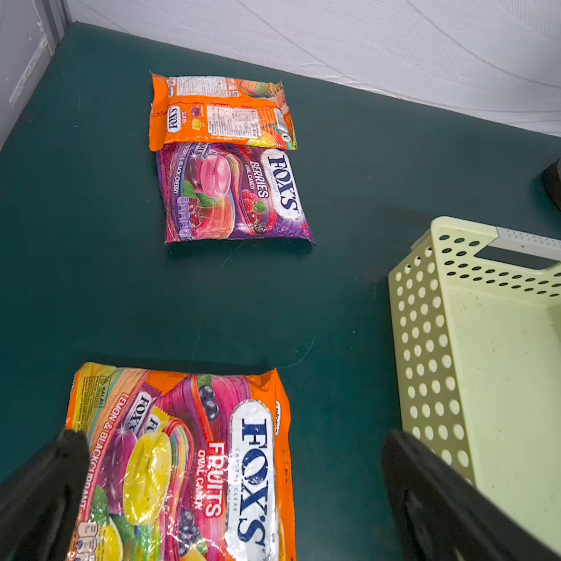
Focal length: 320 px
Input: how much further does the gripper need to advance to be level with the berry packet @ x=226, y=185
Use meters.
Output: 0.259 meters
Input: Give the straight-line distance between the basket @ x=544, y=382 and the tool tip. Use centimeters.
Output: 36.7 centimeters
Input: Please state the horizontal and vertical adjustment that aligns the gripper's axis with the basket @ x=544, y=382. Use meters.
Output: right by 0.299 meters; down by 0.138 meters
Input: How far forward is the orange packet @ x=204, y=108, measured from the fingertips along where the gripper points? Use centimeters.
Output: 33.7 centimeters
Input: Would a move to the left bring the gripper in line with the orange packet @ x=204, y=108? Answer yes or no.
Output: yes
